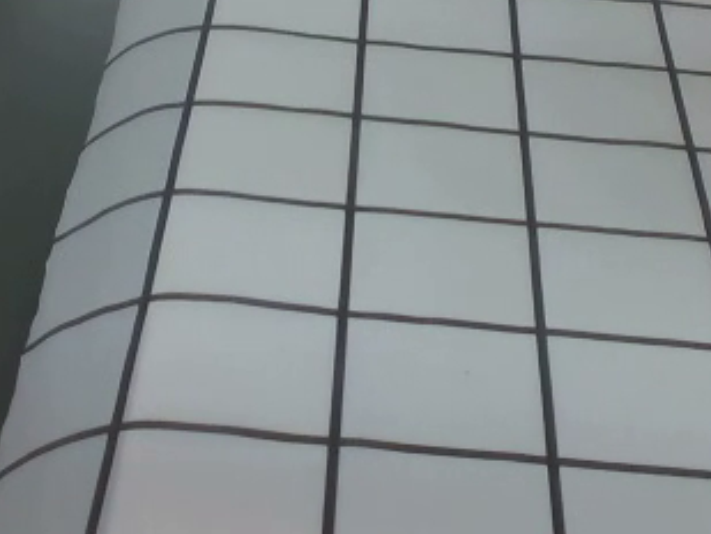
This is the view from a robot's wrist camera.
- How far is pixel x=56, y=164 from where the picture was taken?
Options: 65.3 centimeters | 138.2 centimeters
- 65.3 centimeters
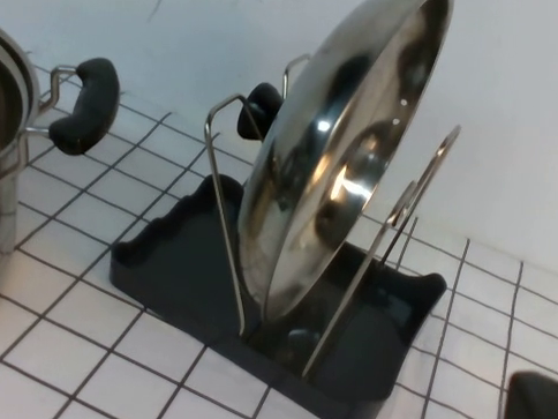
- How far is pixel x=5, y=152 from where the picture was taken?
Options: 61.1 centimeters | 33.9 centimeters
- 33.9 centimeters
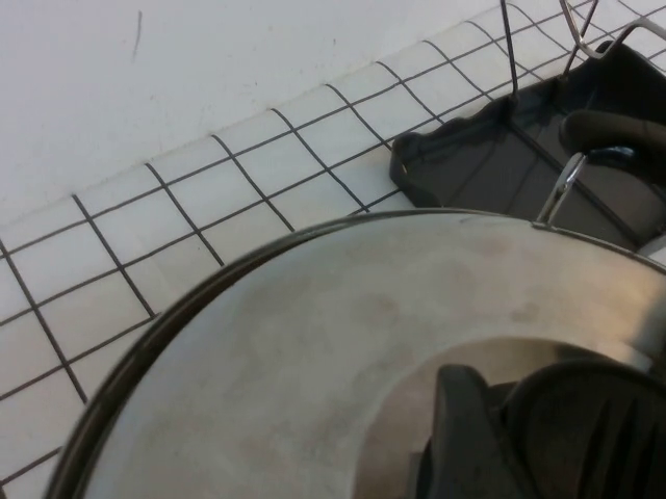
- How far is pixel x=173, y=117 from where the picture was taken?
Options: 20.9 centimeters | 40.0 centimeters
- 40.0 centimeters
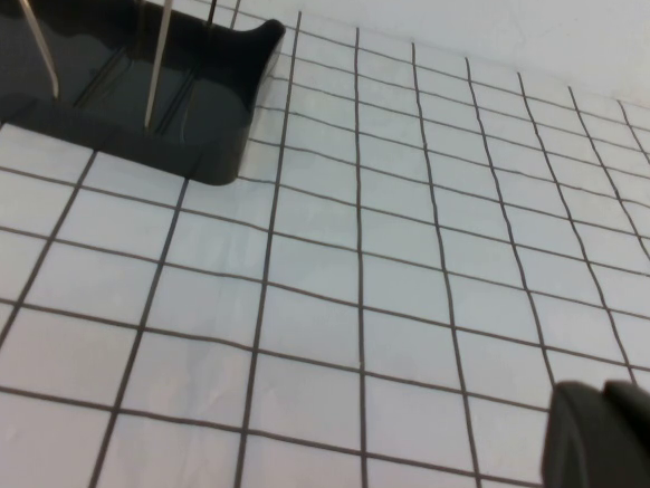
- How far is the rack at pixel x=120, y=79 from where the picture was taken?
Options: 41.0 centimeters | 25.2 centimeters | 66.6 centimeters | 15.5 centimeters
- 41.0 centimeters
